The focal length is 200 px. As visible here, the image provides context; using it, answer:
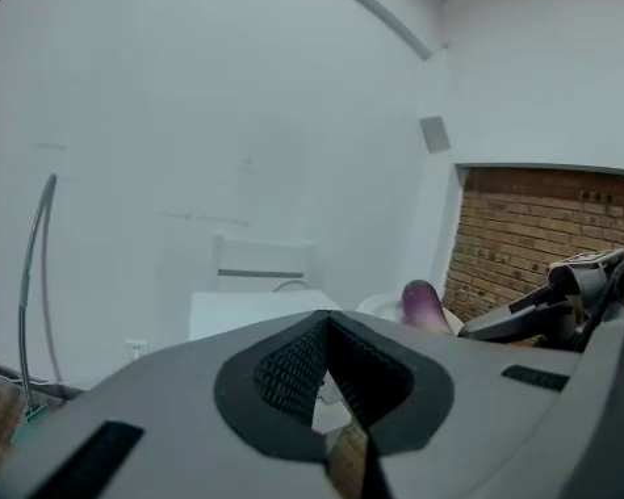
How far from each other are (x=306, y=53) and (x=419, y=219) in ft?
3.467

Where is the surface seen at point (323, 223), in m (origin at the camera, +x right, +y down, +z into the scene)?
(0.047, -0.102, 0.788)

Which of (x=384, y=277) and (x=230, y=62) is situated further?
(x=384, y=277)

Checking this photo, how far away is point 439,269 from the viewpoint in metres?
1.122

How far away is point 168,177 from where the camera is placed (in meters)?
0.501

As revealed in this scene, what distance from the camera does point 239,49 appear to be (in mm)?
446

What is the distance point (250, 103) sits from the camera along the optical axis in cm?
53.2

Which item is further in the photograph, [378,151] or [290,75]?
[378,151]

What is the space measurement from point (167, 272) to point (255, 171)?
439mm

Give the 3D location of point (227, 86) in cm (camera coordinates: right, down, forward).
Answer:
(-28.4, -51.4, 48.2)

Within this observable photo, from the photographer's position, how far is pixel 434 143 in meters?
0.953

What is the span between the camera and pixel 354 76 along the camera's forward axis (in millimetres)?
654

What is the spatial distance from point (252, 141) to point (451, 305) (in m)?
1.424

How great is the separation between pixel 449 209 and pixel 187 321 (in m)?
1.413

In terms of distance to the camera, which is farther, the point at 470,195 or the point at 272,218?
the point at 470,195

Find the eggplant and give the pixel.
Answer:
(422, 302)

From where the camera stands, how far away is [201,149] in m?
0.518

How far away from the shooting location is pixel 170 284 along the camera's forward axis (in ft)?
1.922
